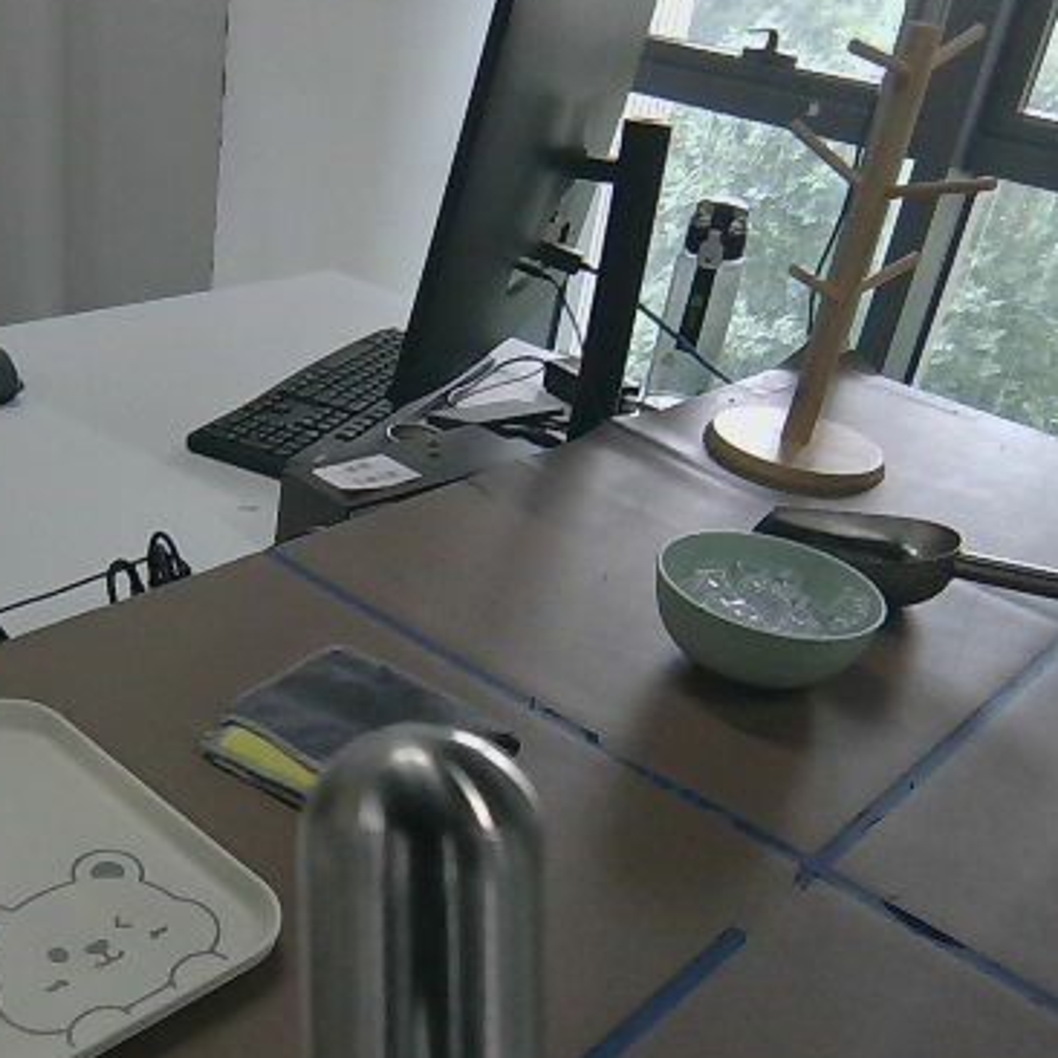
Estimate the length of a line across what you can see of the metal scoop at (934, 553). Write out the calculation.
True size ~ 4.6 cm
Endpoints: (928, 596), (939, 524)
Size in pixels = sqrt((939 - 928)**2 + (596 - 524)**2) = 73 px
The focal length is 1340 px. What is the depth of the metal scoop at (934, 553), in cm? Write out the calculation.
Depth = focal length * true size / size in pixels = 1340 * 4.6 / 73 = 84.4 cm
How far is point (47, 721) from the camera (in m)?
0.61
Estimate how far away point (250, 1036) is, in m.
0.49
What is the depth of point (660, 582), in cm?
71.7
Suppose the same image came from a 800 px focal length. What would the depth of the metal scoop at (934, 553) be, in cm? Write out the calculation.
Depth = focal length * true size / size in pixels = 800 * 4.6 / 73 = 50.4 cm
